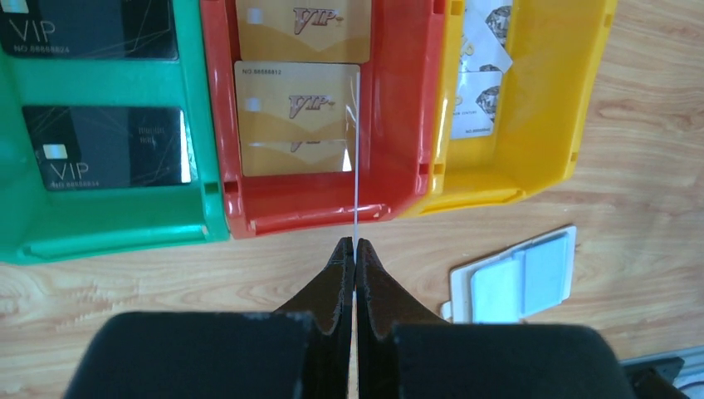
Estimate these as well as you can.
What's farther from the viewpoint: the surface at [36, 325] or the surface at [134, 245]? Format: JSON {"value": "surface at [36, 325]"}
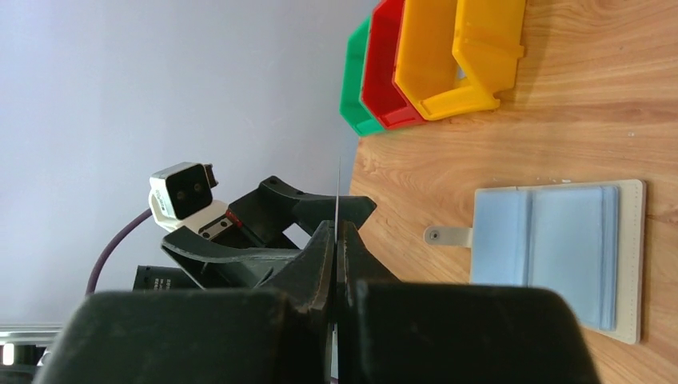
What's farther from the viewpoint: the surface at [596, 294] or the surface at [180, 81]? Format: JSON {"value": "surface at [180, 81]"}
